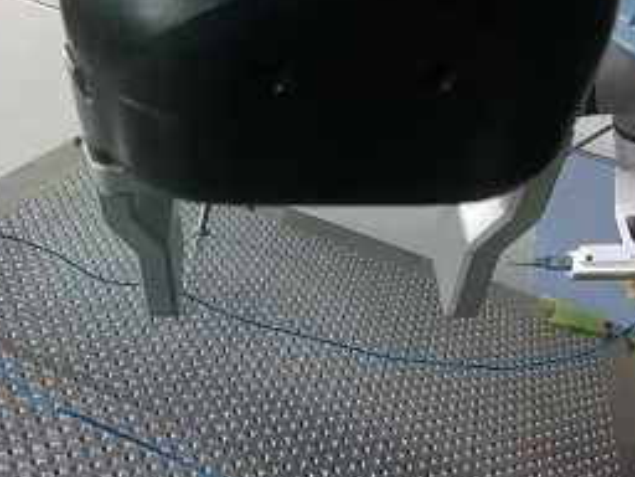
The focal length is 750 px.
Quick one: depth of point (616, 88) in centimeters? 60 cm.
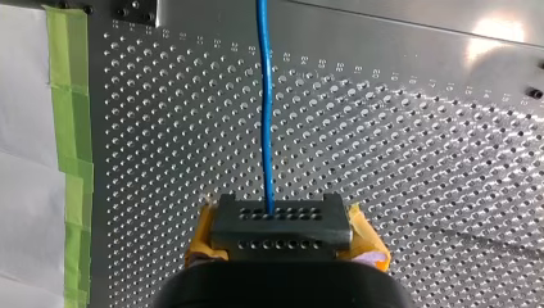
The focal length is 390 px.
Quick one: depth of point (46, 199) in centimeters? 56 cm.
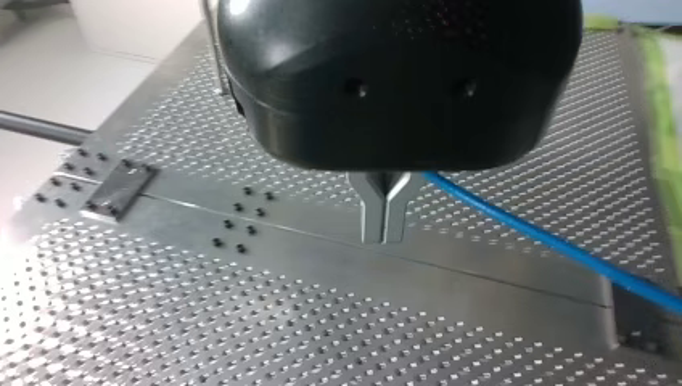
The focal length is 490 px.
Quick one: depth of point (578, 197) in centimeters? 65 cm.
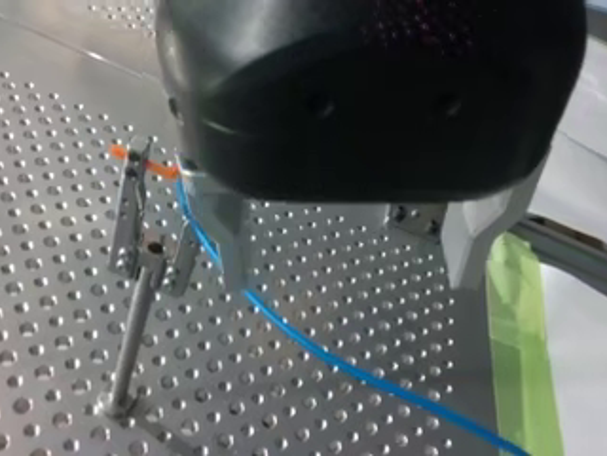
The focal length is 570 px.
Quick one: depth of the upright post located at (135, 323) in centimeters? 25 cm.
